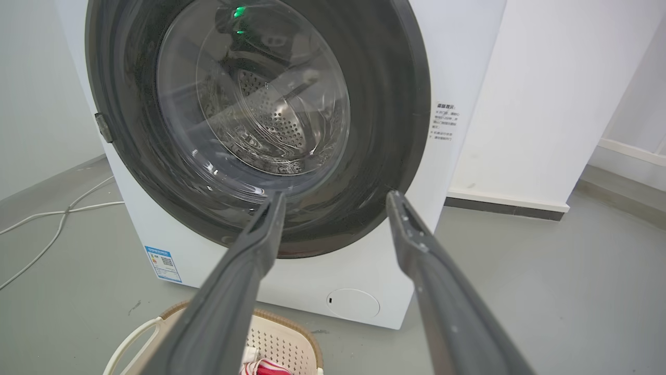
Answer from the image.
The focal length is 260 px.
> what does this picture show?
a gripper's two dark fingers point toward a white front-loading washing machine, with a light-coloured basket holding some red and white fabric on the floor in front of it.
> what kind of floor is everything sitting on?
it's a smooth, plain grey floor.
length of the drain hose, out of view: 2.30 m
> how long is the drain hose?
the drain hose is 2.30 m long.
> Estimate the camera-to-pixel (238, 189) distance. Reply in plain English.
It's about 0.454 m away.
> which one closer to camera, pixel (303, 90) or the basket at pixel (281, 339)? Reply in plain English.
Pretty sure it's pixel (303, 90).
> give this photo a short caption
gripper facing a front-loading washer
